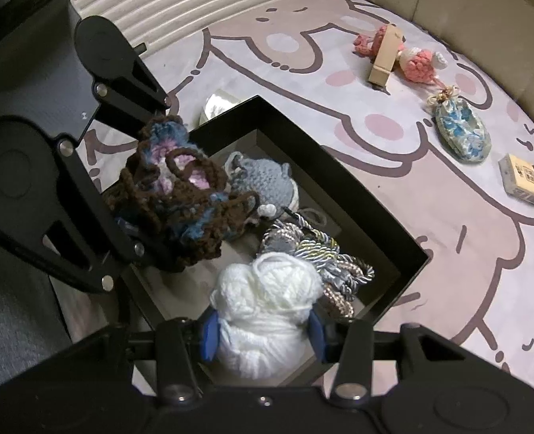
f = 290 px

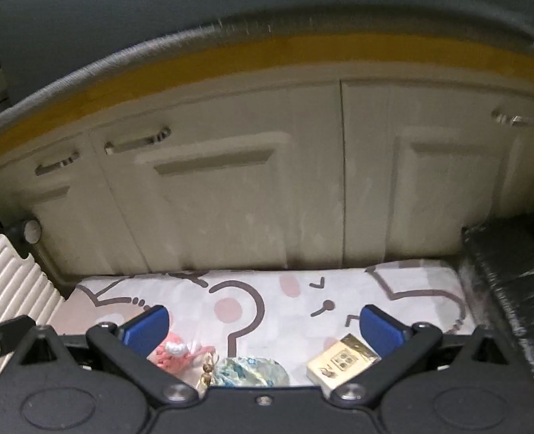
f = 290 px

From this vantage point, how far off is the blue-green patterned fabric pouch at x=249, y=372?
About 30.6 centimeters.
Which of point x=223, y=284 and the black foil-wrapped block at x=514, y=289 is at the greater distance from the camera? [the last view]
Point x=223, y=284.
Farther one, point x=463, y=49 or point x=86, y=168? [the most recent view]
Point x=86, y=168.
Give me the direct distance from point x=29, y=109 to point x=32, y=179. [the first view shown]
About 2.9 centimeters.
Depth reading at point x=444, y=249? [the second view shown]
About 43.4 centimeters.
